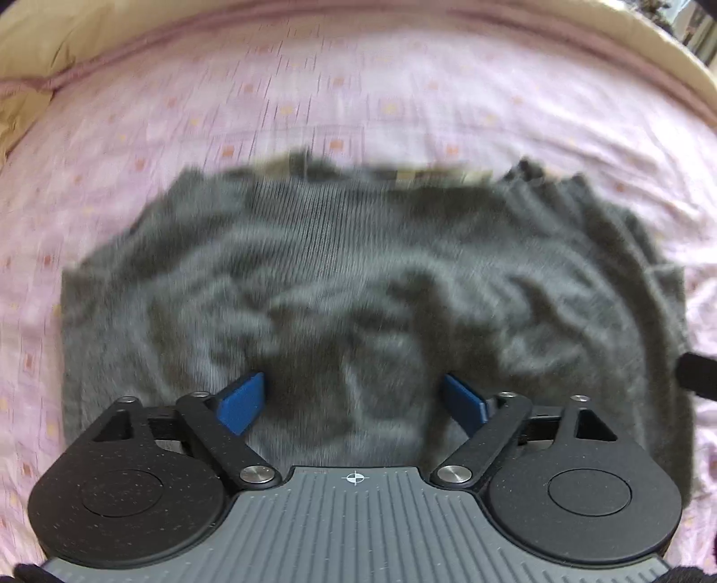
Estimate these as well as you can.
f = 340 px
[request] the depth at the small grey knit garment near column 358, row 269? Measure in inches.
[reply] 6.7
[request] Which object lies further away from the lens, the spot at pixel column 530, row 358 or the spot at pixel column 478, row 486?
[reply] spot at pixel column 530, row 358
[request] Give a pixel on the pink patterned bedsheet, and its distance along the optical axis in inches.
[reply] column 313, row 89, 9.7 inches
